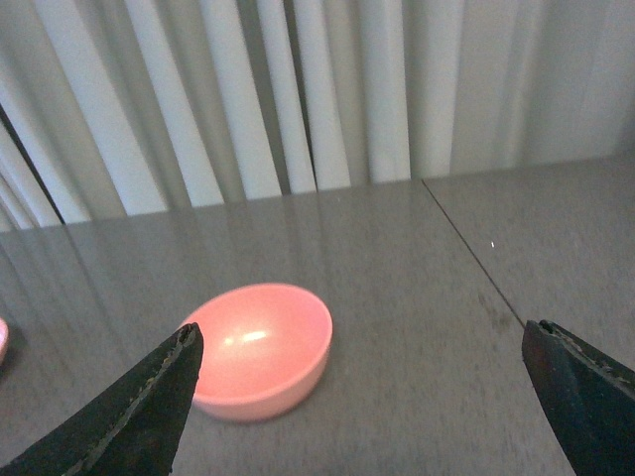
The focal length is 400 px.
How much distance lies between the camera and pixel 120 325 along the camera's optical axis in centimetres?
43.8

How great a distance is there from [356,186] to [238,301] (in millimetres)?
385

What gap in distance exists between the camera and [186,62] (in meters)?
0.612

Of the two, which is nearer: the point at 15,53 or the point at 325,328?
the point at 325,328

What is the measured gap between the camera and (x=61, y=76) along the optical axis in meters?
0.610

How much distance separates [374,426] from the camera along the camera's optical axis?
29.2cm

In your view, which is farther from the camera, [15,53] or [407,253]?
[15,53]

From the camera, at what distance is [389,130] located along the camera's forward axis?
2.174ft

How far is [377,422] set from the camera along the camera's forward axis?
29.5cm

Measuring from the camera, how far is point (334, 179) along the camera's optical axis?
0.700 meters

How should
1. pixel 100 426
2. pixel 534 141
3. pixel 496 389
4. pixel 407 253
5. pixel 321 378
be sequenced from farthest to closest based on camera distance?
pixel 534 141, pixel 407 253, pixel 321 378, pixel 496 389, pixel 100 426

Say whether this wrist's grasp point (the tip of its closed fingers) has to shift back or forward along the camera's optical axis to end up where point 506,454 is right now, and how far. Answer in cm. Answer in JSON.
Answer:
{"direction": "forward", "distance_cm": 16.2}

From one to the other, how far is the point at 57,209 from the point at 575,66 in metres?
0.930

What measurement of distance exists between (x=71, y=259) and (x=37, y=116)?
0.793 feet

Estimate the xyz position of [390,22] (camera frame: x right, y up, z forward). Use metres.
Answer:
(0.105, 0.321, 0.570)

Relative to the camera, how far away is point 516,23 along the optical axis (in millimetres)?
615

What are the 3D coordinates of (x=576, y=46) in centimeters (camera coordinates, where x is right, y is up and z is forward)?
(41.4, 31.5, 62.6)

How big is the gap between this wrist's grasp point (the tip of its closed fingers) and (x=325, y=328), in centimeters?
22.7

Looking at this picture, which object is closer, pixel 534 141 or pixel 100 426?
pixel 100 426

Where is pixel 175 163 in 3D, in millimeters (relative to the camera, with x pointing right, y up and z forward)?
(-253, 141, 697)

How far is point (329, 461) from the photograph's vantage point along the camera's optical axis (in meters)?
0.273

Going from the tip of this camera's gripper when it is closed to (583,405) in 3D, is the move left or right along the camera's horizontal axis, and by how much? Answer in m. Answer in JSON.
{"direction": "right", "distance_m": 0.046}

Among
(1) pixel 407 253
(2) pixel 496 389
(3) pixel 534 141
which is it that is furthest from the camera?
(3) pixel 534 141

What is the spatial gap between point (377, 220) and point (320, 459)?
14.62 inches

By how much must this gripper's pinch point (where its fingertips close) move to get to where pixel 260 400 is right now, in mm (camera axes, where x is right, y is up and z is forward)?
(-46, -82, 160)

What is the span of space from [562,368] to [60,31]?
28.24 inches

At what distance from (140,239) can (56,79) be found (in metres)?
0.281
